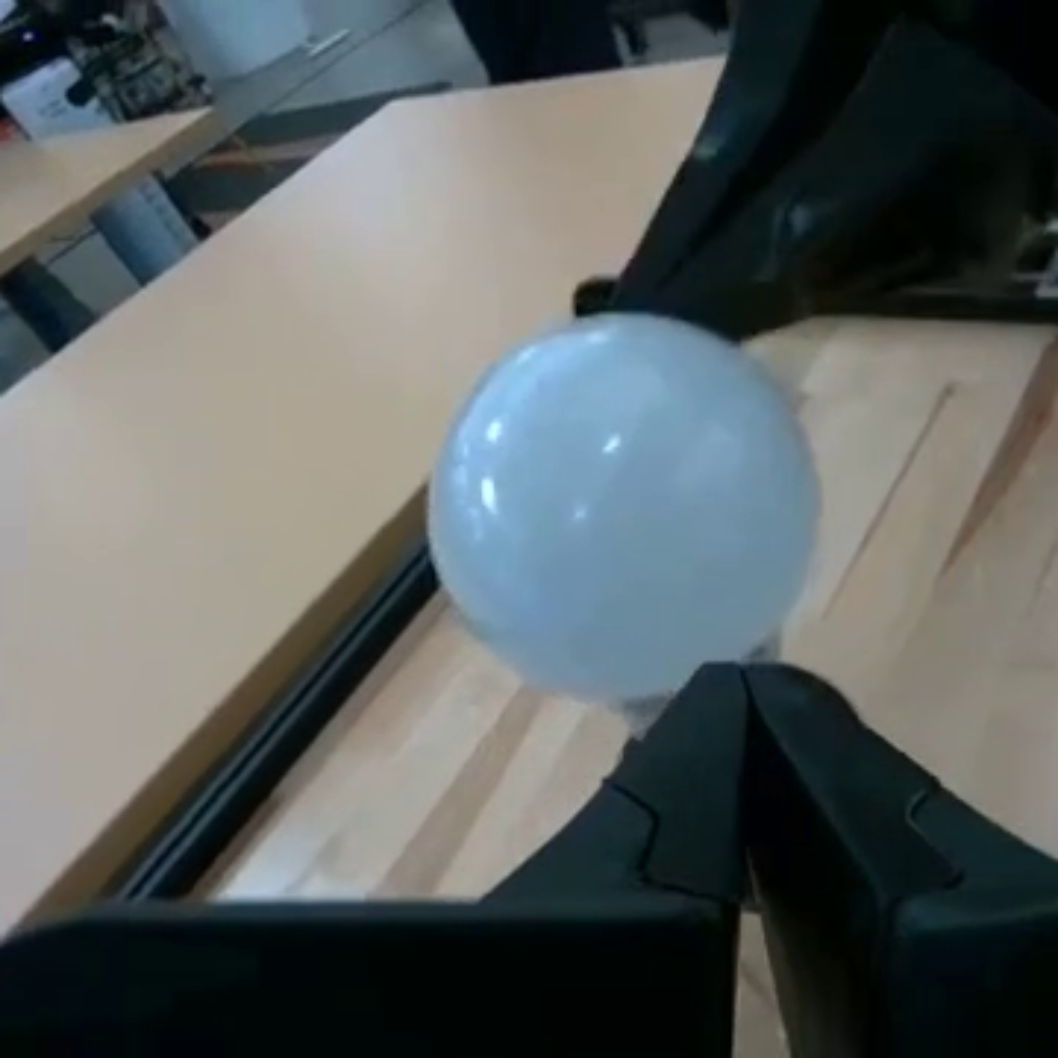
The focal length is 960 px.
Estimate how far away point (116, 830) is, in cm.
53.8
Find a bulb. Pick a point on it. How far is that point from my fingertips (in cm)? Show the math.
Where the fingertips would meet: pixel (743, 703), depth ≈ 11.0 cm
Bulb: pixel (624, 483), depth ≈ 12.9 cm
Ahead = object depth − fingertip depth = 12.9 − 11.0 = 1.9 cm
Right of the fingertips ≈ -1.4 cm
Down from the fingertips ≈ -2.6 cm
Distance = √(ahead² + right² + down²) = √(1.9² + (-1.4)² + (-2.6)²) = 3.5 cm
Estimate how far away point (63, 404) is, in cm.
103.6
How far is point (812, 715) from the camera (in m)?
0.088
